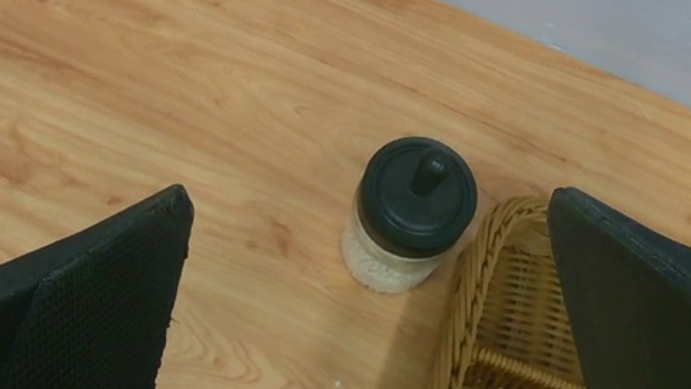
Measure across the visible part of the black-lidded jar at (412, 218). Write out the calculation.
Real size ≈ 5.9 cm
Endpoints: (356, 190), (457, 241)
Apparent size = √((457 − 356)² + (241 − 190)²) = 113 px
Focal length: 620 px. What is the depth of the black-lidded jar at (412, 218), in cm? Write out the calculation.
Depth = focal length × real size ÷ apparent size = 620 × 5.9 ÷ 113 = 32.4 cm
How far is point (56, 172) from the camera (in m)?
0.411
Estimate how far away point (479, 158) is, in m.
0.459
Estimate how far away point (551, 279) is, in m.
0.414
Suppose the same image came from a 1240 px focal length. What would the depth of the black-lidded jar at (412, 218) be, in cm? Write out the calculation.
Depth = focal length × real size ÷ apparent size = 1240 × 5.9 ÷ 113 = 64.7 cm
